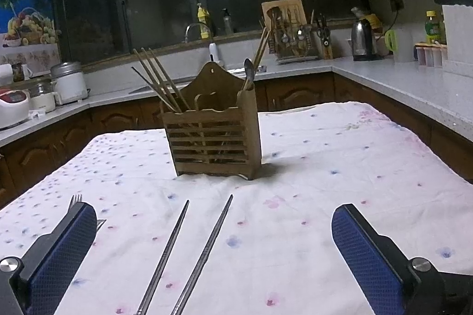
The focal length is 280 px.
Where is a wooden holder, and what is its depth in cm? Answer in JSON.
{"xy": [215, 137], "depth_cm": 45.1}
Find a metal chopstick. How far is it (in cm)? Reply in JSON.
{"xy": [218, 227], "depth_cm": 32.5}
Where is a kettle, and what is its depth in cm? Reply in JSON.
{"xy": [363, 40], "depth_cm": 131.1}
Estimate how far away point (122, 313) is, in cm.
20.4
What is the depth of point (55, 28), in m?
2.259
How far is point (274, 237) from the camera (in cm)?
28.7
